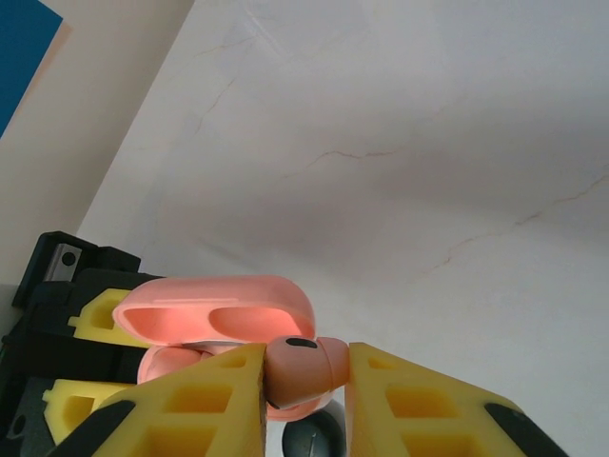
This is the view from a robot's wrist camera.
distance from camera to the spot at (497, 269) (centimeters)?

25.4 cm

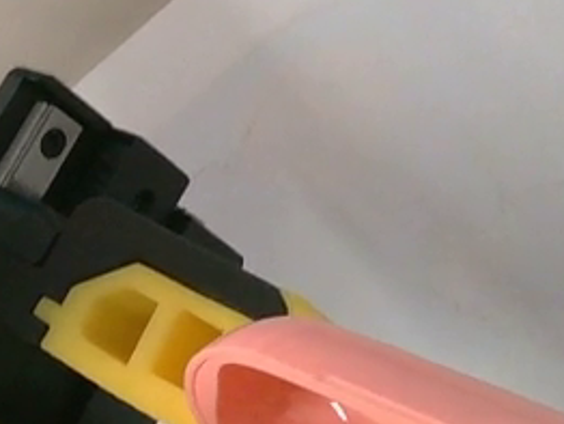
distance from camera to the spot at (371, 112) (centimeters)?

43.6 cm

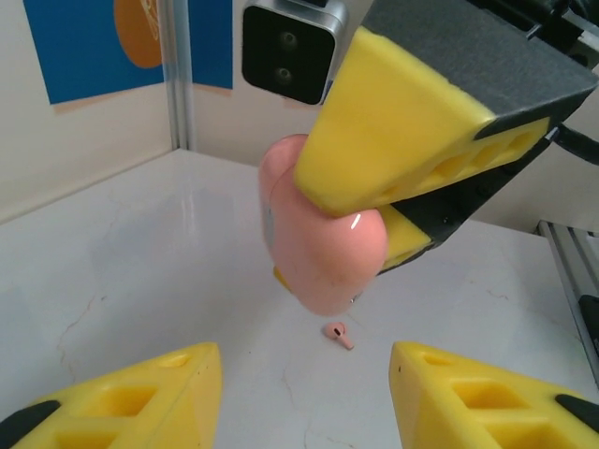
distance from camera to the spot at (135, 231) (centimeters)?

49.8 cm

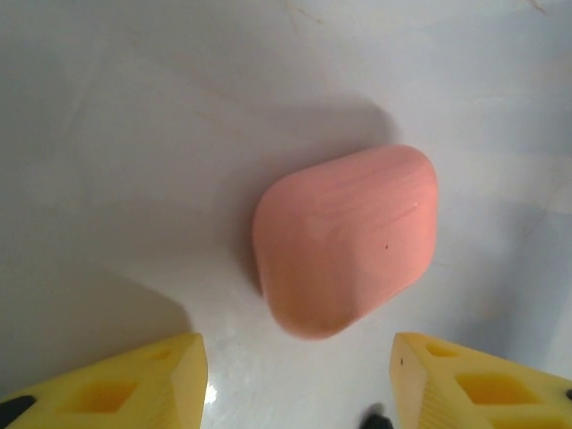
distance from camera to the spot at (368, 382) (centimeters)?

14.3 cm

